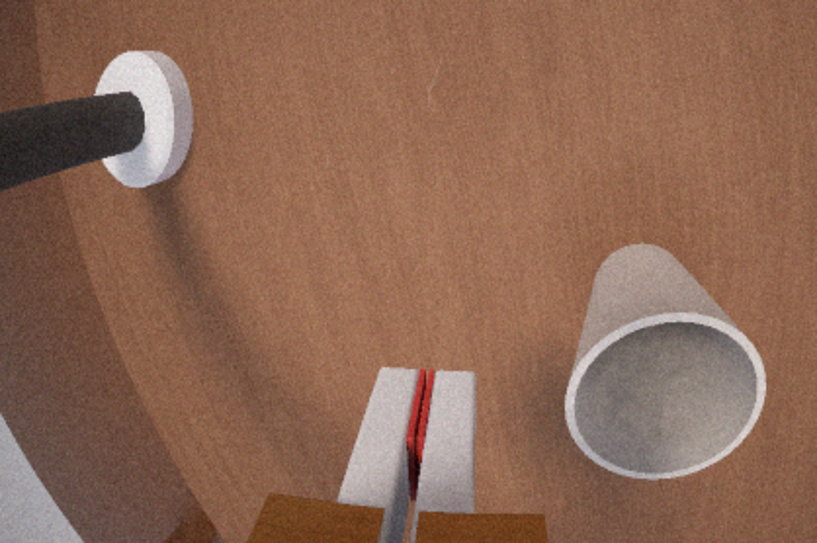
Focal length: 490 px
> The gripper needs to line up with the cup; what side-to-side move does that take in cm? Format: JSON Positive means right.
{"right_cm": 9.4}
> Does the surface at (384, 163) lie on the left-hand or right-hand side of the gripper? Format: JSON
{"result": "left"}
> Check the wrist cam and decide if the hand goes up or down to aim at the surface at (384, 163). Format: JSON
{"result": "up"}
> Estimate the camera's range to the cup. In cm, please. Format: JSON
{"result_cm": 20.8}
